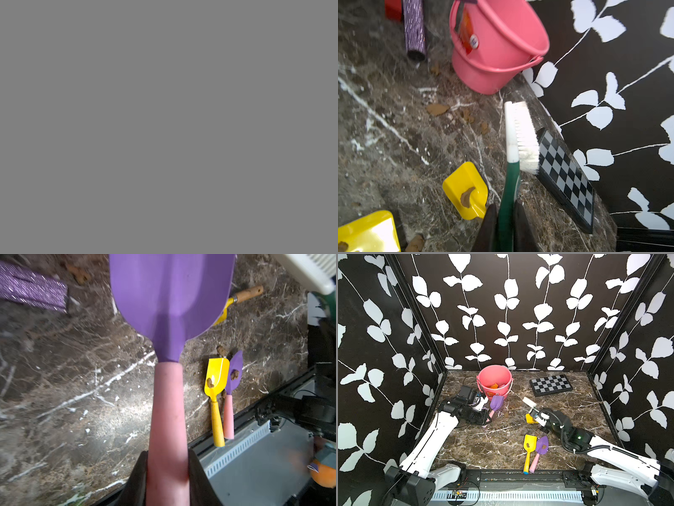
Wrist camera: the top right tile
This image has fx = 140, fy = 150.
Query: How far does the camera sit from the small yellow scoop @ (466, 185)? Give it in mm. Return JSON.
Result: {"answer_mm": 263}
Query: At what distance from the camera does the surface at (353, 51) appear? Give it in mm. Return JSON.
Result: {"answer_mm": 250}
Query: Please give distance of the surface at (459, 208) from the small yellow scoop @ (466, 185). Give it in mm. Return JSON.
Result: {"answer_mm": 38}
